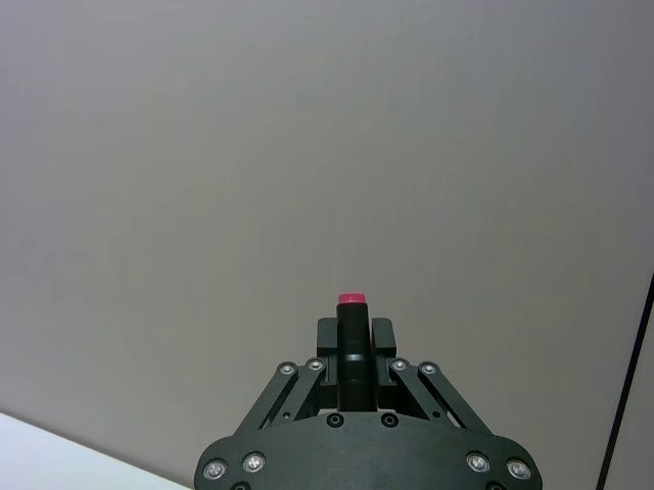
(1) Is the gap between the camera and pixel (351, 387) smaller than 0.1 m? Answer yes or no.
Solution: No
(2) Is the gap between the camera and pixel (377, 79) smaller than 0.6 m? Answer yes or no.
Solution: Yes
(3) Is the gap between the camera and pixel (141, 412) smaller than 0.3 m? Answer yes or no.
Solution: No
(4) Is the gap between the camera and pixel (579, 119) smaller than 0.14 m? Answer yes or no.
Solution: No
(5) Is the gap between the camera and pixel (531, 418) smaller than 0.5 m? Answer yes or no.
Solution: Yes
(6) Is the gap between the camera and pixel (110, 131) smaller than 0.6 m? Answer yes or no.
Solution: Yes
